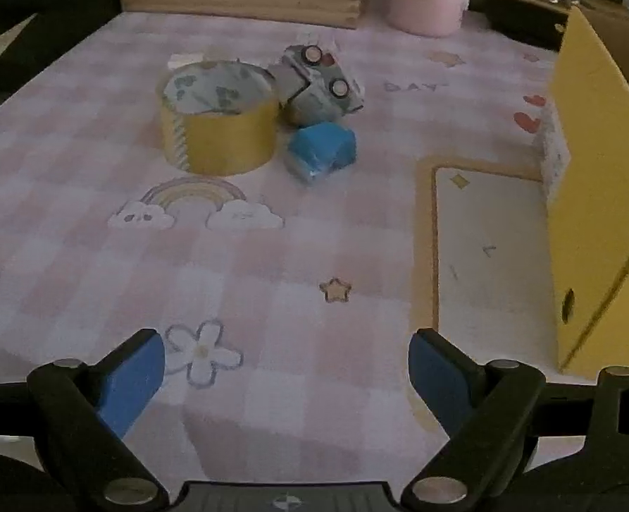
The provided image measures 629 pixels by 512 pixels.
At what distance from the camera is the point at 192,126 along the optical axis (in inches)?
12.34

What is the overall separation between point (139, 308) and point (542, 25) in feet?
1.731

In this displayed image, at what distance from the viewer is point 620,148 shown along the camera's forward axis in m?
0.210

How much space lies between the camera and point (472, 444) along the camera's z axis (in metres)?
0.069

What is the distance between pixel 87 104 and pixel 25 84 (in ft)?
0.301

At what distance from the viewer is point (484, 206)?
329 mm

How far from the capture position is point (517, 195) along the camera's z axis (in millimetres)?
338

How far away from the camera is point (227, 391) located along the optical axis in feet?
0.752

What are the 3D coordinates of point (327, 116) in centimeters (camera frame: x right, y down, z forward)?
(0.9, -9.7, 35.8)

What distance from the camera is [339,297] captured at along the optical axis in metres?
0.271

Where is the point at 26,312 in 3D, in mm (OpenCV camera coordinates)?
(-151, 33, 249)

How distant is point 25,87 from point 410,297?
15.56 inches

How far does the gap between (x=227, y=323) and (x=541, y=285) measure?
6.90 inches

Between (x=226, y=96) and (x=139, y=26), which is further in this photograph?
(x=139, y=26)

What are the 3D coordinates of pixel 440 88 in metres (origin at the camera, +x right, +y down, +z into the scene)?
(0.113, -0.146, 0.442)

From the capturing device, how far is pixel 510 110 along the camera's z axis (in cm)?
42.3

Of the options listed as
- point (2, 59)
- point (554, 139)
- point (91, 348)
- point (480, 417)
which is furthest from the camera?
point (2, 59)

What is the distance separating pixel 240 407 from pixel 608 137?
0.216m

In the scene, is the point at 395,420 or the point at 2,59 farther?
the point at 2,59

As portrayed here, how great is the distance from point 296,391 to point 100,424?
0.166 m

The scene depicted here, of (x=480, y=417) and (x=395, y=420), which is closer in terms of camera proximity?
(x=480, y=417)

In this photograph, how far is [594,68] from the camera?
0.256 metres

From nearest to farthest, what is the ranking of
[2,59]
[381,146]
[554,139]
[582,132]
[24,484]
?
[24,484]
[582,132]
[554,139]
[381,146]
[2,59]
